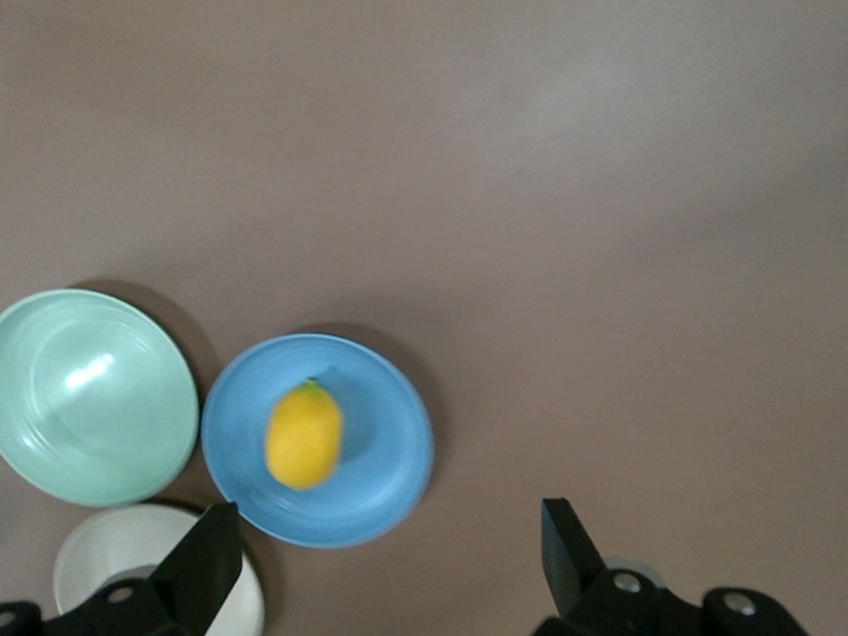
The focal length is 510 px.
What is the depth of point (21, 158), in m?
0.419
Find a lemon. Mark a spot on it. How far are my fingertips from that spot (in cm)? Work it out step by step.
Where the fingertips would meet: pixel (393, 506), depth ≈ 16.4 cm
Lemon: pixel (308, 420), depth ≈ 39.9 cm
Forward = object depth - fingertip depth = 39.9 - 16.4 = 23.5 cm
Right of the fingertips ≈ -8.2 cm
Down from the fingertips ≈ 1.9 cm
Total distance = √(forward² + right² + down²) = √(23.5² + (-8.2)² + 1.9²) = 25.0 cm
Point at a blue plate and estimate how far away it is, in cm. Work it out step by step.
Position in the image: (378, 482)
Edges: (202, 440), (432, 440)
Apparent size = 432 - 202 = 230 px
True size ≈ 19.4 cm
Distance from the camera = focal length × true size / apparent size = 510 × 19.4 / 230 = 43.0 cm
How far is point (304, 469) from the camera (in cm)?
39.9
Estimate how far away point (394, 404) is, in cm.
43.3
